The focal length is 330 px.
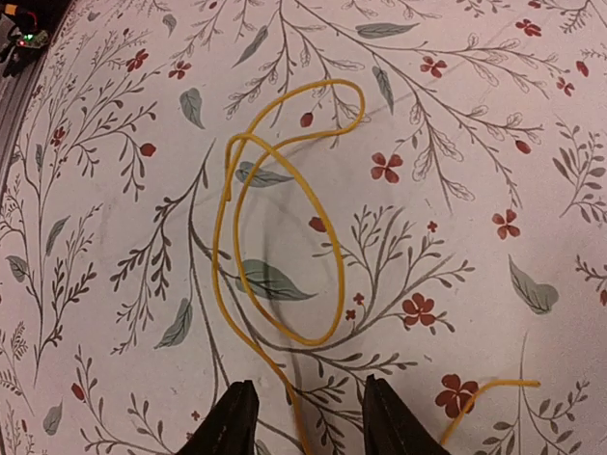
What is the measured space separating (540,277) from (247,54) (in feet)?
0.58

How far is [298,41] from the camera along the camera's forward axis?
0.16 meters

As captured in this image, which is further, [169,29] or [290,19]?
[169,29]

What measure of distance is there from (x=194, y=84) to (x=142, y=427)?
17.6 cm

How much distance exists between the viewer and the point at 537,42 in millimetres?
133

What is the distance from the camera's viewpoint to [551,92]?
124mm

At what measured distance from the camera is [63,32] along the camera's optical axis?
235 mm

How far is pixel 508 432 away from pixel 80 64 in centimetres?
35.2

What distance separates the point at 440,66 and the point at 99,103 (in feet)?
0.68

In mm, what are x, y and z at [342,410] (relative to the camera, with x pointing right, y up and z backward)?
(14, -67, -107)

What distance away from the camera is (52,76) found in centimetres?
21.0

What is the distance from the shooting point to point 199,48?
17.3cm

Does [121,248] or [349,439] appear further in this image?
[121,248]

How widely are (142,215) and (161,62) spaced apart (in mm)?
104

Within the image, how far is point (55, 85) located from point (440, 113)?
0.938ft

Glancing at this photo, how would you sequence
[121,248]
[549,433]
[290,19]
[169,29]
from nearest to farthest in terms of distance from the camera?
1. [549,433]
2. [121,248]
3. [290,19]
4. [169,29]

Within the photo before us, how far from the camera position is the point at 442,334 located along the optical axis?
108mm

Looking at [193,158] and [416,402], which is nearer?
[416,402]

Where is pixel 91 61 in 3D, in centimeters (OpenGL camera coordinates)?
(-16.7, 13.1, -19.9)

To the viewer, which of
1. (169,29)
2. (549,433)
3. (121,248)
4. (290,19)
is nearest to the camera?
(549,433)

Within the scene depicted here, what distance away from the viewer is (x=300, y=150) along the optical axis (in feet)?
0.46

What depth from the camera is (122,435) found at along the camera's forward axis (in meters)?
0.12

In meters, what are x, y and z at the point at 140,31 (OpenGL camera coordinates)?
(-0.122, 0.147, -0.195)
